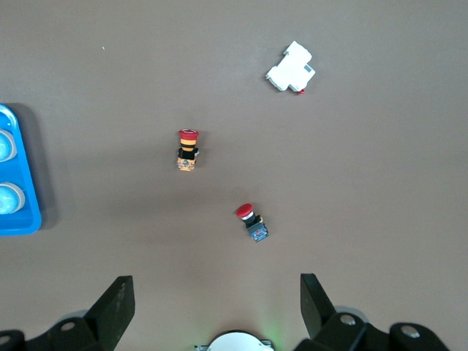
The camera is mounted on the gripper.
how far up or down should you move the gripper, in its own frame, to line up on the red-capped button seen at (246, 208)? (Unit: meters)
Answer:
0.055 down
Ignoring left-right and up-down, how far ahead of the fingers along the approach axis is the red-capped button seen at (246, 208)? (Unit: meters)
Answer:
0.418
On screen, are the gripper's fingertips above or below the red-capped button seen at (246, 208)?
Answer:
below
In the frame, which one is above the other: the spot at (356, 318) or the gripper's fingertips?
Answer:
the gripper's fingertips
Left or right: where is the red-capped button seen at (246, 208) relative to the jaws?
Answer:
right
